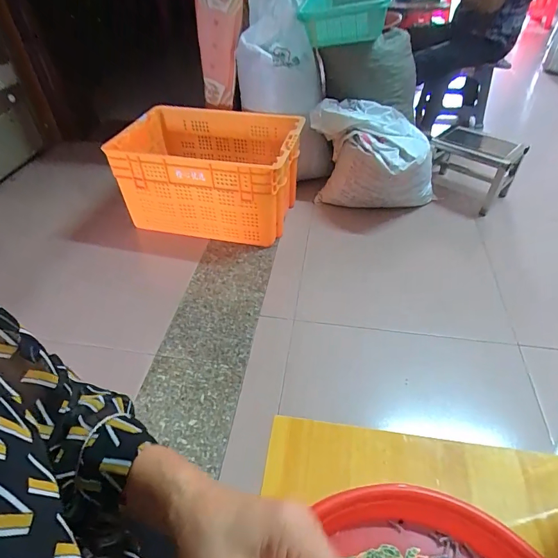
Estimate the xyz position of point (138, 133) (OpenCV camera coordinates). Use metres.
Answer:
(-0.524, -0.543, 1.433)

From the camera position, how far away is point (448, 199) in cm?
163.5

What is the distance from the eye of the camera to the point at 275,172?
1.177 meters

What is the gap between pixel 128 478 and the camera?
0.855 feet

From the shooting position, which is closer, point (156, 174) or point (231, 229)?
point (156, 174)

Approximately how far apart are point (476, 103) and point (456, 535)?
8.966 ft

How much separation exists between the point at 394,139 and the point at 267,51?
1.819ft

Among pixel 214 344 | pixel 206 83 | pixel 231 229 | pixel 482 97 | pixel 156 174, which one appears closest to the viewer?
pixel 214 344

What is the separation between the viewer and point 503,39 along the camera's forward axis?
1754mm

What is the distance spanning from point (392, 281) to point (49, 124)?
6.018ft

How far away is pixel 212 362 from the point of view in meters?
1.025

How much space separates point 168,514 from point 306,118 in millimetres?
1467

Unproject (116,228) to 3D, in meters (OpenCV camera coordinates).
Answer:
(-0.689, -0.213, 1.624)

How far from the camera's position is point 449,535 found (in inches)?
11.40

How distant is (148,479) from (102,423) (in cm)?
6.6

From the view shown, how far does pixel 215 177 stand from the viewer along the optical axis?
120.4 cm

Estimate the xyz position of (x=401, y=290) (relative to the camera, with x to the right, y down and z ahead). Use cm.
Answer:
(50.9, 4.9, 158.7)

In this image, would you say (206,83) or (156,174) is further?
(206,83)

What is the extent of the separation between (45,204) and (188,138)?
0.710 metres

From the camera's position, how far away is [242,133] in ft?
4.865

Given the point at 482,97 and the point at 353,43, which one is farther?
the point at 482,97

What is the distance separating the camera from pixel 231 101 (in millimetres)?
1515

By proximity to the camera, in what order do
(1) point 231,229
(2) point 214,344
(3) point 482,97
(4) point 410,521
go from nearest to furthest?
(4) point 410,521 < (2) point 214,344 < (1) point 231,229 < (3) point 482,97
